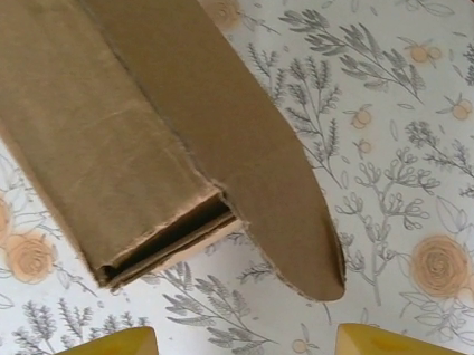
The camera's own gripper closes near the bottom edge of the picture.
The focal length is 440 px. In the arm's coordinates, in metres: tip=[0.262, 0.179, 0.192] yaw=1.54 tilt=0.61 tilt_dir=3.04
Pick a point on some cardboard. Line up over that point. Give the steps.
Cardboard: pixel (153, 146)
Going straight down, the gripper lands at: (230, 286)
Offset right in the picture ~ -0.022 m
Offset up in the picture ~ 0.047 m
Picture right, in the arm's axes = (cos(yaw), sin(yaw)) = (cos(1.54), sin(1.54)) = (0.031, 1.000)
Picture up, in the arm's axes = (-sin(yaw), cos(yaw)) = (-1.000, 0.031)
Move = offset right * picture right + offset up * picture up = -0.022 * (0.031, 1.000) + 0.047 * (-1.000, 0.031) = (-0.048, -0.021) m
Target = tip + move = (0.262, 0.179) + (-0.048, -0.021) = (0.214, 0.158) m
Distance to move = sqrt((-0.048)**2 + (-0.021)**2) = 0.052 m
Lined up before the move (within 0.02 m)? 0.052 >= 0.02, so no
